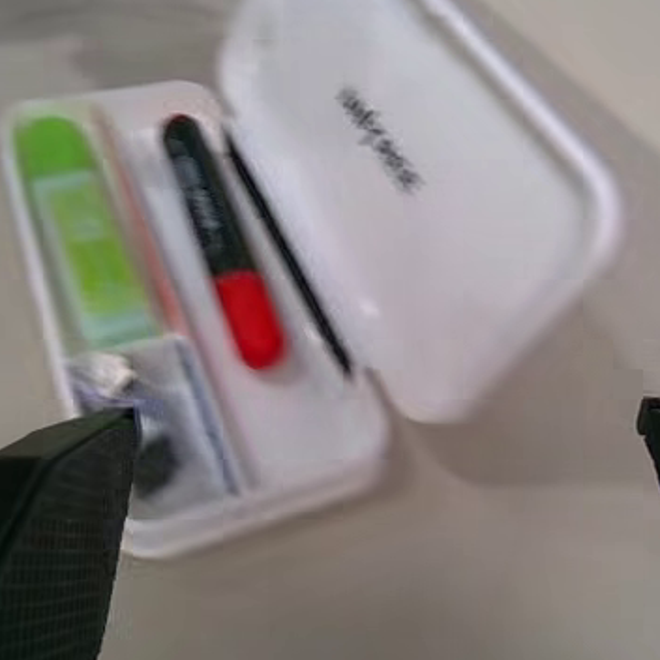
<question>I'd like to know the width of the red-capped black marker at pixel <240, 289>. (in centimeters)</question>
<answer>It's about 1.6 cm across.</answer>
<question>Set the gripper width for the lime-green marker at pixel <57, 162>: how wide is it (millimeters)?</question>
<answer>Maybe 25 mm.</answer>
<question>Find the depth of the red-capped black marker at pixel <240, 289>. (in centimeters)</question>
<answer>About 24.8 cm from the camera.</answer>
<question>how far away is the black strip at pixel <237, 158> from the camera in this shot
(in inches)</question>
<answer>The camera is 11.7 in from the black strip at pixel <237, 158>.</answer>
